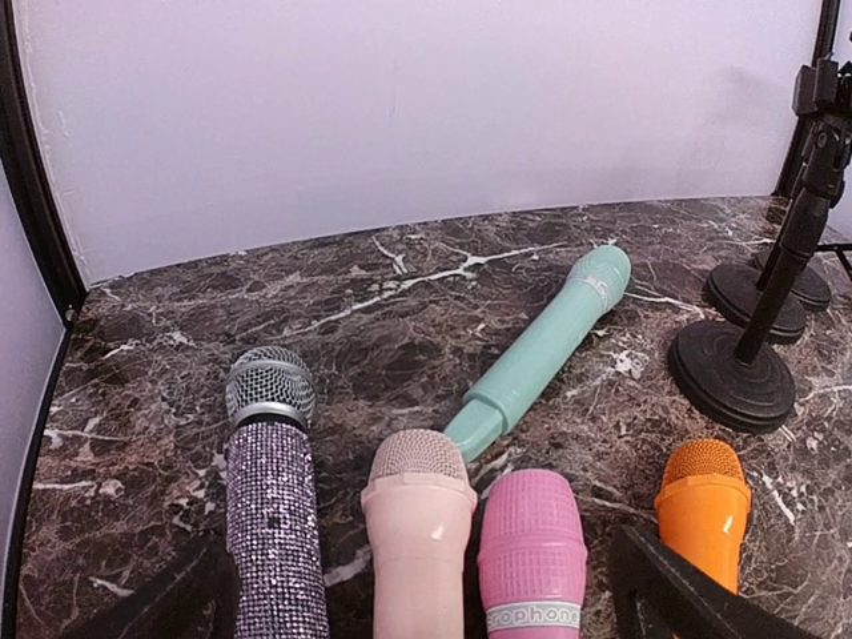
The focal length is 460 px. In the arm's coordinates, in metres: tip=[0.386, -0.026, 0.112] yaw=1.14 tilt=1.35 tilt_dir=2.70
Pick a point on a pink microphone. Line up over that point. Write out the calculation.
Pink microphone: pixel (530, 549)
Where the gripper would land: (416, 635)
Gap right in the image ≈ 0.043 m
Gap up in the image ≈ 0.030 m
Image right, in the arm's axes = (cos(yaw), sin(yaw)) = (cos(1.14), sin(1.14)) = (0.418, 0.909)
Image up, in the arm's axes = (-sin(yaw), cos(yaw)) = (-0.909, 0.418)
Move = gap right × image right + gap up × image up = 0.043 × (0.418, 0.909) + 0.030 × (-0.909, 0.418) = (-0.009, 0.052) m
New position = tip + move = (0.386, -0.026) + (-0.009, 0.052) = (0.377, 0.026) m
Distance to move = √((-0.009)² + 0.052²) = 0.053 m
Lined up to begin with (within 0.02 m)? 0.053 ≥ 0.02, so no
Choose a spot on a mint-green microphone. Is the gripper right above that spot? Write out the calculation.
Mint-green microphone: pixel (501, 398)
Where the gripper would land: (416, 635)
Gap right in the image ≈ 0.045 m
Gap up in the image ≈ 0.121 m
Image right, in the arm's axes = (cos(yaw), sin(yaw)) = (cos(1.14), sin(1.14)) = (0.418, 0.909)
Image up, in the arm's axes = (-sin(yaw), cos(yaw)) = (-0.909, 0.418)
Move = gap right × image right + gap up × image up = 0.045 × (0.418, 0.909) + 0.121 × (-0.909, 0.418) = (-0.091, 0.091) m
New position = tip + move = (0.386, -0.026) + (-0.091, 0.091) = (0.295, 0.065) m
Distance to move = √((-0.091)² + 0.091²) = 0.129 m
Lined up (within 0.02 m)? 0.129 ≥ 0.02, so no
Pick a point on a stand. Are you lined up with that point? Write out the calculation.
Stand: pixel (726, 369)
Where the gripper would land: (416, 635)
Gap right in the image ≈ 0.216 m
Gap up in the image ≈ 0.151 m
Image right, in the arm's axes = (cos(yaw), sin(yaw)) = (cos(1.14), sin(1.14)) = (0.418, 0.909)
Image up, in the arm's axes = (-sin(yaw), cos(yaw)) = (-0.909, 0.418)
Move = gap right × image right + gap up × image up = 0.216 × (0.418, 0.909) + 0.151 × (-0.909, 0.418) = (-0.047, 0.259) m
New position = tip + move = (0.386, -0.026) + (-0.047, 0.259) = (0.339, 0.233) m
Distance to move = √((-0.047)² + 0.259²) = 0.263 m
Lined up (within 0.02 m)? 0.263 ≥ 0.02, so no
